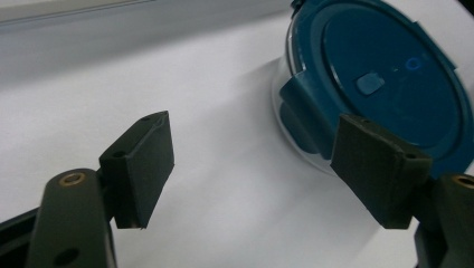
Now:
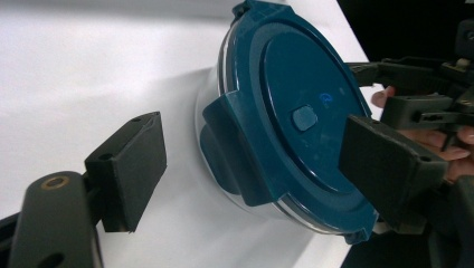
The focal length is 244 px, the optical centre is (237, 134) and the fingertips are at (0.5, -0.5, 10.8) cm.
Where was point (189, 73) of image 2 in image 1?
[262, 66]
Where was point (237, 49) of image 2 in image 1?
[299, 37]
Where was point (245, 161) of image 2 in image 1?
[319, 125]
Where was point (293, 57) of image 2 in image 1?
[354, 32]
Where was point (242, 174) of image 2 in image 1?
[318, 137]
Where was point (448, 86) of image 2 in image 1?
out of view
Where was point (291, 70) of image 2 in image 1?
[353, 44]
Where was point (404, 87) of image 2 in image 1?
out of view
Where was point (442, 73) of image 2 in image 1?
out of view
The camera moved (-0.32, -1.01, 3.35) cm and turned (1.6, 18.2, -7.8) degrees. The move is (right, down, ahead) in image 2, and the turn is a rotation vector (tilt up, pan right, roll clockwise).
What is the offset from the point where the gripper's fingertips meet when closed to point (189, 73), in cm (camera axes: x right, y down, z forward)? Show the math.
Same point in image 1: (262, 66)
Lens distortion: small
With the camera's turn undone = (262, 66) rotated by (-1.6, -18.2, 7.8) degrees = (193, 71)
Disparity in x = 193 - 189 = 4 px, too small to triangulate
Estimated depth ≈ 18.1 cm
Right of the camera = (x - centre x) · depth / focal length = (189 - 237) · 18.1 / 244 = -3.6 cm
Down from the camera = (y - centre y) · depth / focal length = (73 - 134) · 18.1 / 244 = -4.5 cm
From the fingertips = (right, down, depth) - fingertips = (-3.6, -4.5, 18.1) - (0.5, -0.5, 10.8) = (-4.1, -4.0, 7.3) cm
Would the fingertips close on that exact spot? no
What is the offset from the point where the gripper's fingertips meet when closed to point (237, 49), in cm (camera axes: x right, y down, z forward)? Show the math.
Same point in image 1: (299, 37)
Lens distortion: small
With the camera's turn undone = (299, 37) rotated by (-1.6, -18.2, 7.8) degrees = (232, 52)
Disparity in x = 232 - 237 = -5 px, too small to triangulate
Estimated depth ≈ 12.0 cm
Right of the camera = (x - centre x) · depth / focal length = (237 - 237) · 12.0 / 244 = 0.0 cm
Down from the camera = (y - centre y) · depth / focal length = (49 - 134) · 12.0 / 244 = -4.2 cm
From the fingertips = (right, down, depth) - fingertips = (0.0, -4.2, 12.0) - (0.5, -0.5, 10.8) = (-0.5, -3.7, 1.2) cm
Would the fingertips close on that exact spot? no
